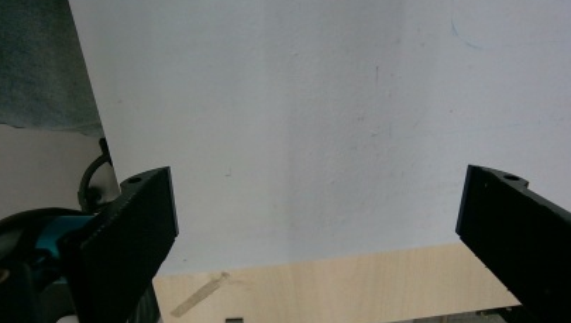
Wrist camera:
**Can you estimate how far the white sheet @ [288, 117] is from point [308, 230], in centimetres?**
Roughly 11.5 cm in a straight line.

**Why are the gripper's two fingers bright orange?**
They're black, not orange.

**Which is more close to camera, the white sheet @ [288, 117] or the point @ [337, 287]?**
It looks like the white sheet is nearer.

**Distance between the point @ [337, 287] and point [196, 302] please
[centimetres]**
That's roughly 16.1 cm.

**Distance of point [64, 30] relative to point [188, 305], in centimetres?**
It's about 31.9 cm.

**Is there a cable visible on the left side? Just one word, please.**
Yes

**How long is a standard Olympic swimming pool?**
50 metres

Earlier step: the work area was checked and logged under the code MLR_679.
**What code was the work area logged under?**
The work area was logged under the code MLR_679.

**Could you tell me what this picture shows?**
Two gripper fingers reach in over a mostly bare, pale surface with faint marks, with a light wood-coloured strip along the bottom and some grey fabric and a cable at the left.

